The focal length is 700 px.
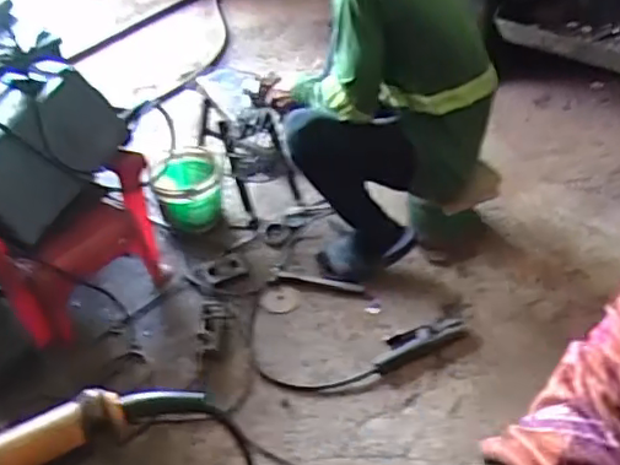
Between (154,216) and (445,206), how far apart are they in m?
0.732

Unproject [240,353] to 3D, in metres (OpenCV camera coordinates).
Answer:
(-0.158, 0.274, 1.582)

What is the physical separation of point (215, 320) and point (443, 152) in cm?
64.5

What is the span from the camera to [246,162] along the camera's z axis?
1825mm

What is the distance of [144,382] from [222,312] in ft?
0.766

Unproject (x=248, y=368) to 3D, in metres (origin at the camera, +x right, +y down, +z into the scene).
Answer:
(-0.136, 0.301, 1.547)

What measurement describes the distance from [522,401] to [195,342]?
2.358 feet

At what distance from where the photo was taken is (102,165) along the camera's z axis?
5.320ft

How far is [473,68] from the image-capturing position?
2058mm

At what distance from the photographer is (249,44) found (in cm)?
240.6

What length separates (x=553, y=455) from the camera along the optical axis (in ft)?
1.032

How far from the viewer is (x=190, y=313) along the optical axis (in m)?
1.676

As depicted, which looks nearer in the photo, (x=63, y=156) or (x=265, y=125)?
(x=63, y=156)

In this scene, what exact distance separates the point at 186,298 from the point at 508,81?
1.184 metres

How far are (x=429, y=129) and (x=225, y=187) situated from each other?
60.4 centimetres

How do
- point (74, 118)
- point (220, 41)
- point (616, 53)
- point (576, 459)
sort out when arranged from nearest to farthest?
point (576, 459) < point (74, 118) < point (616, 53) < point (220, 41)

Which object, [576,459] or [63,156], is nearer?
[576,459]

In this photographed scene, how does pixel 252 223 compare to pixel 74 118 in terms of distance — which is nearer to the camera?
pixel 74 118

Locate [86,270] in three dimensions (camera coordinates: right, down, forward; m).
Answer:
(-0.542, 0.092, 1.677)

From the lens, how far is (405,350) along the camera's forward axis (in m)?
1.561

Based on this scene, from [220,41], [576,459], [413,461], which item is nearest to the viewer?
[576,459]

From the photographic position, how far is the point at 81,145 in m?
1.566

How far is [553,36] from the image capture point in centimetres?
204.5
